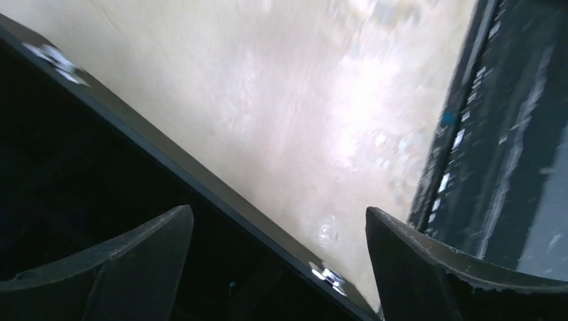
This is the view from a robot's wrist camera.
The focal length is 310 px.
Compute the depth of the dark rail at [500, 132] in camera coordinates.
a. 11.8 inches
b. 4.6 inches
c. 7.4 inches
a

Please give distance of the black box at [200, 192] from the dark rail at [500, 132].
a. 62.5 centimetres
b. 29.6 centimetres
b

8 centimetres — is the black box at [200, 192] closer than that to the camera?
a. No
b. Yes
a

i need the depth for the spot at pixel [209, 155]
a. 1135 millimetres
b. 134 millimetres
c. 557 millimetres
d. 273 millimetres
d

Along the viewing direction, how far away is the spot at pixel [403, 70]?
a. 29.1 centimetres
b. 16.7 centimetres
a

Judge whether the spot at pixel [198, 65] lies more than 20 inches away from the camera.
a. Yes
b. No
b

